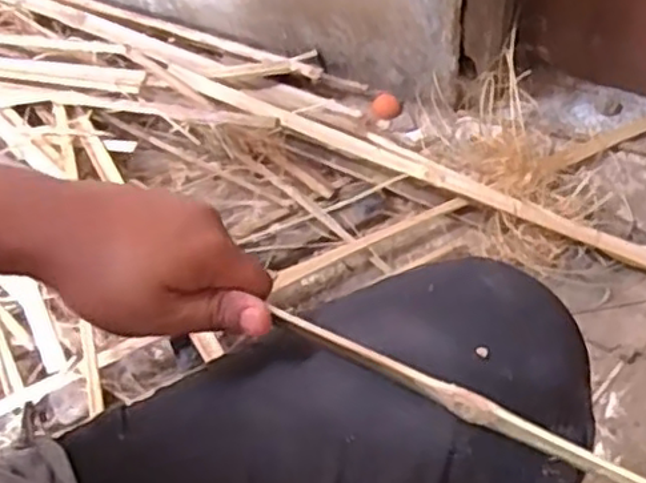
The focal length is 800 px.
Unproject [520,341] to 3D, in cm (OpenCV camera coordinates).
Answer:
(10.7, 5.4, 42.6)

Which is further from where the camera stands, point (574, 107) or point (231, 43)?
point (231, 43)

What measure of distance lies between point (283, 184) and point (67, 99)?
31.1 centimetres

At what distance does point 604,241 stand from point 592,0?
0.349 meters

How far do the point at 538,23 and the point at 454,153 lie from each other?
9.59 inches

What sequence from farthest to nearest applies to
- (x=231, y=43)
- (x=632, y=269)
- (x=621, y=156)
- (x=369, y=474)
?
(x=231, y=43), (x=621, y=156), (x=632, y=269), (x=369, y=474)

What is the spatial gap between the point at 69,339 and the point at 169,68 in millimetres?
404

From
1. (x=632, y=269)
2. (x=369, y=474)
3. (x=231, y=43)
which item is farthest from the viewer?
(x=231, y=43)

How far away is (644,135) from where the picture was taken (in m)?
1.060

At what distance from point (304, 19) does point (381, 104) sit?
16.0 cm

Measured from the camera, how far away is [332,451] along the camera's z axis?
41.9 centimetres

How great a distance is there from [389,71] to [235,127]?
226mm

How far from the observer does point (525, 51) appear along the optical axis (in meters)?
1.158

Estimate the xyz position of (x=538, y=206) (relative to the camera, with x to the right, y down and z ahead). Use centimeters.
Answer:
(26.6, -4.2, 96.1)

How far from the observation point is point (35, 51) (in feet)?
3.745

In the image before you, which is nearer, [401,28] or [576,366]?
[576,366]

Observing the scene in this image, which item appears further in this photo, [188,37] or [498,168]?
[188,37]

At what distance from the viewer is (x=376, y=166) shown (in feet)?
3.432

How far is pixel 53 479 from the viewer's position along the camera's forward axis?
1.504ft

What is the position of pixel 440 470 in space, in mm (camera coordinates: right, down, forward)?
(62, 121, 419)

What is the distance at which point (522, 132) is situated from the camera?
104.8 centimetres

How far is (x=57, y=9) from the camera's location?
4.045 ft

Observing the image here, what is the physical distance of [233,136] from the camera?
1.087m
